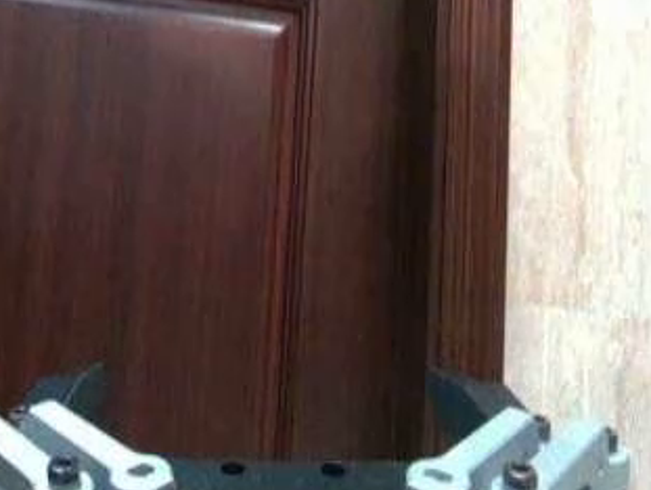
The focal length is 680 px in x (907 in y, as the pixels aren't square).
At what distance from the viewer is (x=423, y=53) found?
2.606ft

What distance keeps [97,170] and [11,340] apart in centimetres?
17.2

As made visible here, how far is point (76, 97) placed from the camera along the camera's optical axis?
758 millimetres

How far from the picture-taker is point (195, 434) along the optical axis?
78.2cm

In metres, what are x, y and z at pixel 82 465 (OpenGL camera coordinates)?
(-0.051, -0.035, -0.143)

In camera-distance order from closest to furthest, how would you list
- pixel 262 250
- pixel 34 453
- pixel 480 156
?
pixel 34 453
pixel 480 156
pixel 262 250

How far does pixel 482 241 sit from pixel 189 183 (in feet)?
1.073

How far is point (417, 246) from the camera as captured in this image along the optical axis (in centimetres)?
77.9

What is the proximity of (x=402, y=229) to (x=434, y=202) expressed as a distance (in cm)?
7.7

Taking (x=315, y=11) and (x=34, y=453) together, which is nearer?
(x=34, y=453)

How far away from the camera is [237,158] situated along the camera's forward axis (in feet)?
2.621

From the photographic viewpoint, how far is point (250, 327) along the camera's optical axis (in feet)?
2.614

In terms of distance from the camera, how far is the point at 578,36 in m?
0.786

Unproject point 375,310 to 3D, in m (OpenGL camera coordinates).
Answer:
(0.058, -0.056, -0.828)

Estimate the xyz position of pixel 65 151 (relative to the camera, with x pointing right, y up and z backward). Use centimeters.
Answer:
(-29.9, 8.0, -75.4)

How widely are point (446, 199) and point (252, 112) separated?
238mm

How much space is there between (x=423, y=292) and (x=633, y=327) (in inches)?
8.87

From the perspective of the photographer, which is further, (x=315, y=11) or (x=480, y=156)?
(x=315, y=11)

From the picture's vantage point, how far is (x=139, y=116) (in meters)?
0.774

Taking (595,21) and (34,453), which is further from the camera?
(595,21)

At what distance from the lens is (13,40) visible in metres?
0.742

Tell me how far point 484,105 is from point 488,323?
0.558 ft

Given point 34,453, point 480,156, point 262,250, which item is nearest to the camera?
point 34,453
